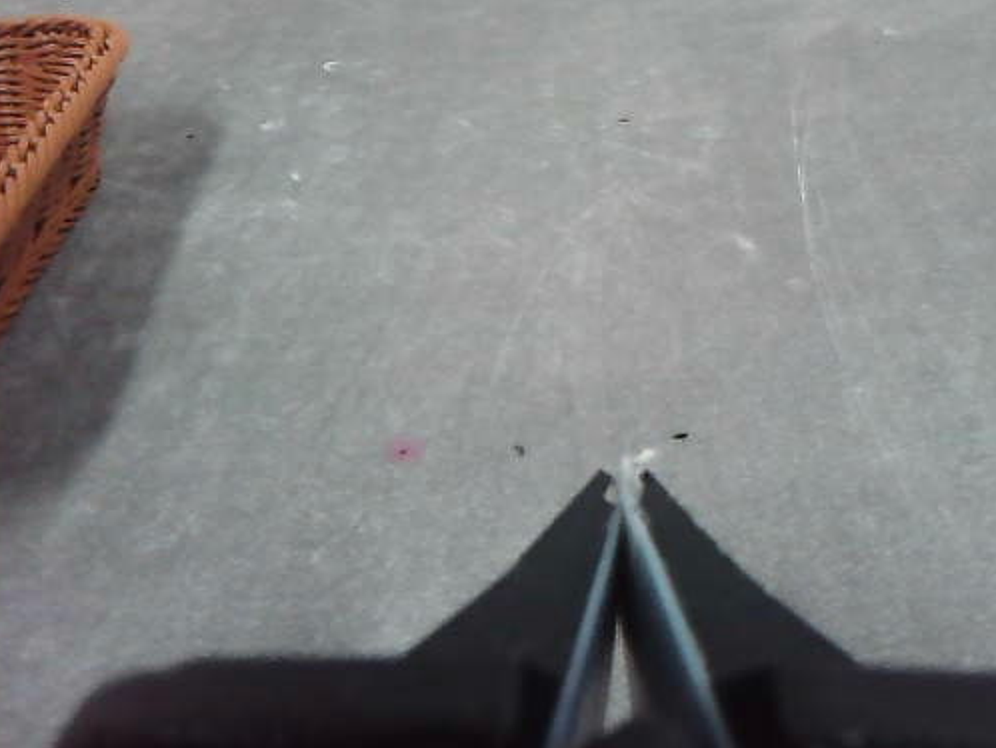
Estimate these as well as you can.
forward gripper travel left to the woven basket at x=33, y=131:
0.217 m
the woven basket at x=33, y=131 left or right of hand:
left
